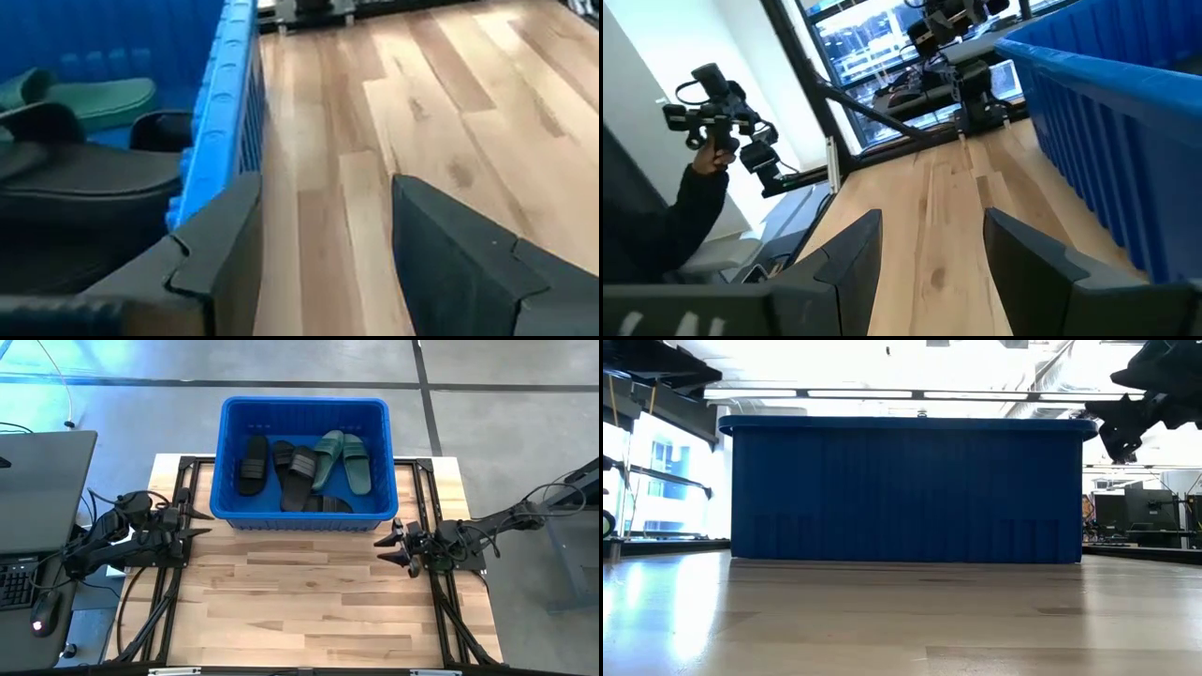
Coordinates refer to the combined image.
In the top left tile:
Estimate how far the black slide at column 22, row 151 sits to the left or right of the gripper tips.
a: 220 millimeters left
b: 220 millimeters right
a
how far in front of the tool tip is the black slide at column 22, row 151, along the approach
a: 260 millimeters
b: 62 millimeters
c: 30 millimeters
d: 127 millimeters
a
